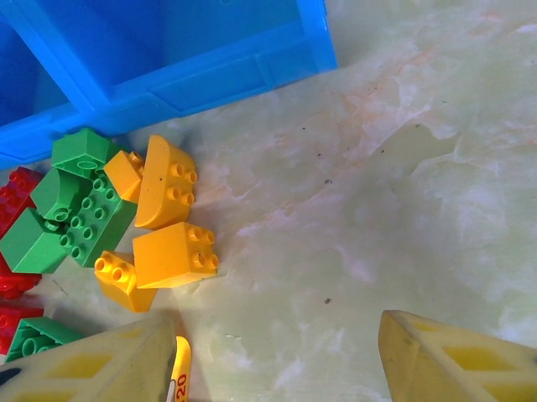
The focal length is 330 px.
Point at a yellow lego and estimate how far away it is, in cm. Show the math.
Position in the image: (174, 255)
Edge pixels: (135, 261), (211, 249)
Apparent size = √((211 - 135)² + (261 - 249)²) = 77 px
Real size ≈ 4.7 cm
Distance = focal length × real size / apparent size = 330 × 4.7 / 77 = 20.1 cm
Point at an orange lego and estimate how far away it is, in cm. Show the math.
Position in the image: (114, 268)
Edge pixels: (102, 252), (144, 311)
Apparent size = √((144 - 102)² + (311 - 252)²) = 72 px
Real size ≈ 4.8 cm
Distance = focal length × real size / apparent size = 330 × 4.8 / 72 = 22.0 cm
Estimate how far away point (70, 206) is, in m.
0.248
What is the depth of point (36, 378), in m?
0.061
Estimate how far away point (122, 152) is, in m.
0.228
